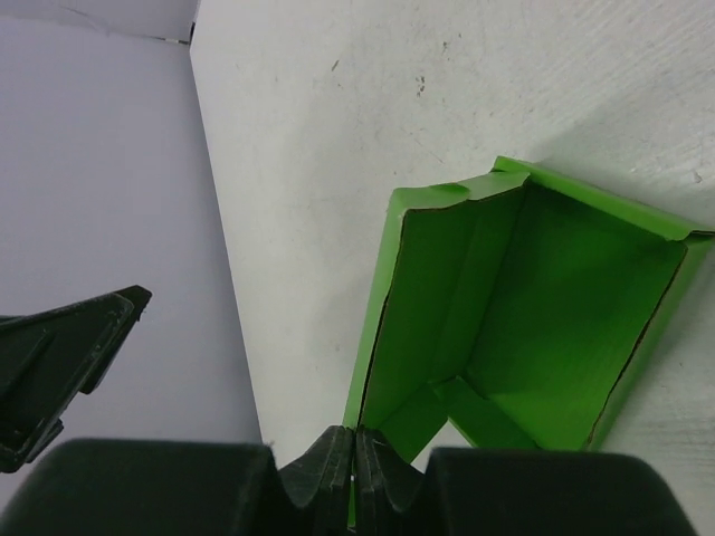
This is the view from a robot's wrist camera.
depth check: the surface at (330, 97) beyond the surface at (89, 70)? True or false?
false
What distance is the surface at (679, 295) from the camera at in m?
~0.150 m
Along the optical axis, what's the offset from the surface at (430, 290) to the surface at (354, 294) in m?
~0.186 m
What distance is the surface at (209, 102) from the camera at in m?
~0.695 m
